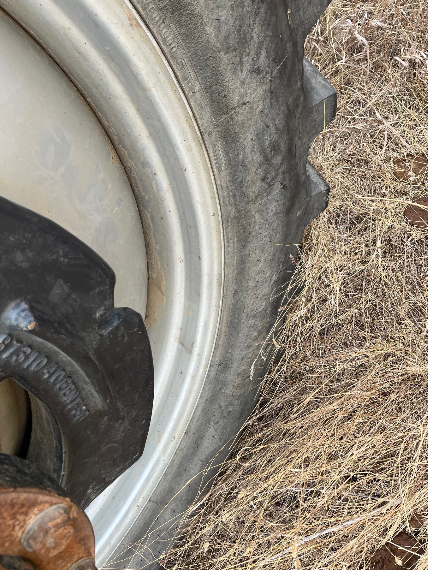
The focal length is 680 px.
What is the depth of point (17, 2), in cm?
41.2
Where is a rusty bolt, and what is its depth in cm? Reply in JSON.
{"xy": [49, 531], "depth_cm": 37.9}
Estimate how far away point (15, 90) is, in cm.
43.2
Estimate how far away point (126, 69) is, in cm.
44.2
